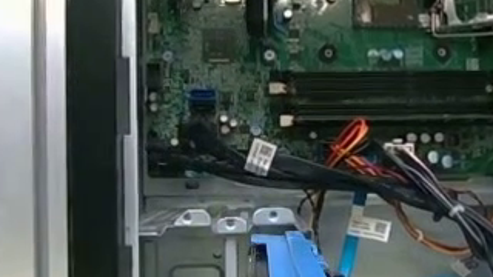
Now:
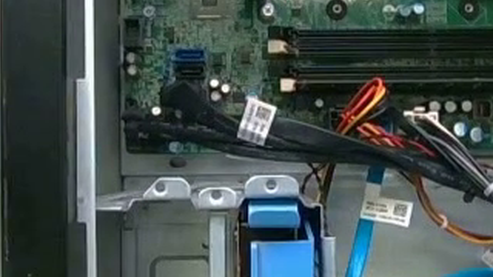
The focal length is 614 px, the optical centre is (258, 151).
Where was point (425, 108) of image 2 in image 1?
[403, 140]
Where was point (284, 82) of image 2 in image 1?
[283, 118]
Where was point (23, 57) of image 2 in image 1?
[84, 120]
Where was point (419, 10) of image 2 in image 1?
[399, 54]
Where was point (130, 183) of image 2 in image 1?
[151, 203]
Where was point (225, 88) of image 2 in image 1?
[233, 123]
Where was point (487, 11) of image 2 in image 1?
[457, 55]
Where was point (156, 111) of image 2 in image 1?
[174, 142]
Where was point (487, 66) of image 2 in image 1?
[456, 103]
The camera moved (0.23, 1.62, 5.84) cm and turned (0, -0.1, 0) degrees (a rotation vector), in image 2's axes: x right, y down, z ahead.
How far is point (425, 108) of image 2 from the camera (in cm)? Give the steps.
In image 1: (403, 140)
Lens distortion: small
With the camera's turn undone = (403, 140) rotated by (0, 0.1, 0) degrees = (404, 140)
Shift in y = 140 − 108 = 32 px
Pixels from centre = 140 − 151 = -11 px
Depth = (focal length × move down − pixels from centre × move ahead) ÷ shift = (614 × 1.62 − (-11) × 5.84) ÷ 32 = (994.68 − (-64.24)) ÷ 32 = 1058.92 ÷ 32 = 33.1 cm
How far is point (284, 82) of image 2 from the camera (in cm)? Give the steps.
In image 1: (283, 118)
Lens distortion: small
With the camera's turn undone = (283, 118) rotated by (0, 0.1, 0) degrees = (284, 118)
Shift in y = 118 − 82 = 36 px
Pixels from centre = 118 − 151 = -33 px
Depth = (focal length × move down − pixels from centre × move ahead) ÷ shift = (614 × 1.62 − (-33) × 5.84) ÷ 36 = (994.68 − (-192.72)) ÷ 36 = 1187.4 ÷ 36 = 33.0 cm
